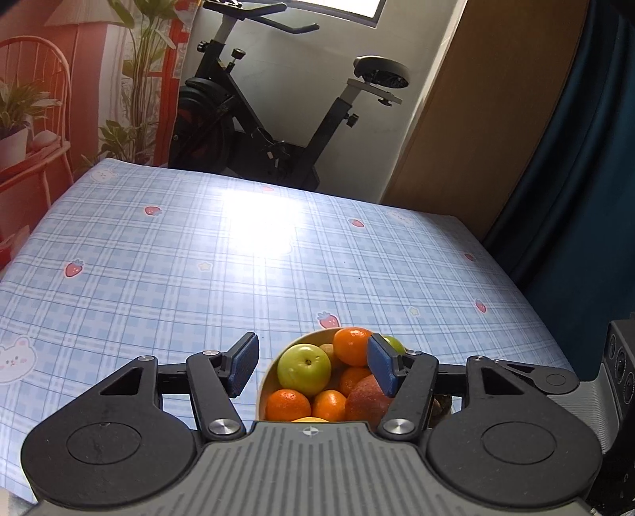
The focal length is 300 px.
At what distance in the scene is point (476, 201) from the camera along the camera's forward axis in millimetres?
704

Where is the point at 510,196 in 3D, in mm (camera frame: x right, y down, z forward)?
(542, -197, 659)

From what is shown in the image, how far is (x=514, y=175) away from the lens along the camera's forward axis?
0.623 m

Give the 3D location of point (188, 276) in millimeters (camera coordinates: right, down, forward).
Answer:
(-145, 9, 331)

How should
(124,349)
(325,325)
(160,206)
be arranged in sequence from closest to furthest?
(124,349)
(325,325)
(160,206)

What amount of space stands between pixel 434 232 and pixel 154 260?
0.553 m

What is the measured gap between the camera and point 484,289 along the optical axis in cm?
50.3

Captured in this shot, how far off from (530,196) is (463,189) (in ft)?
0.645

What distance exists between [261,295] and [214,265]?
2.88 inches

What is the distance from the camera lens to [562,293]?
47.6 cm

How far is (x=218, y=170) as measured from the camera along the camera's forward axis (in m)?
1.191

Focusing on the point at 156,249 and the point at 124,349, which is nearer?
the point at 124,349

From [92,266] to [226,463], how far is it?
34.9 cm

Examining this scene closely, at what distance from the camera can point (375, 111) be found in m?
1.172

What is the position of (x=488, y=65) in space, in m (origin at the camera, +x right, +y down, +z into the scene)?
(0.426, -0.488, 0.489)

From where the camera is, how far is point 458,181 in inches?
27.08

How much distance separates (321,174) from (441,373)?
141.9cm

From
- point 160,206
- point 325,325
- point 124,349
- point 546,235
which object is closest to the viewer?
point 124,349

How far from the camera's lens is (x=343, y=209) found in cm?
56.6

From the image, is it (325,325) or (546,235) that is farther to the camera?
(546,235)

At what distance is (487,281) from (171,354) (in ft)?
1.861

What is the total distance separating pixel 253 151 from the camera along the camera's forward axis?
109.4 cm

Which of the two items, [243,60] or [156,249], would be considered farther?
[243,60]
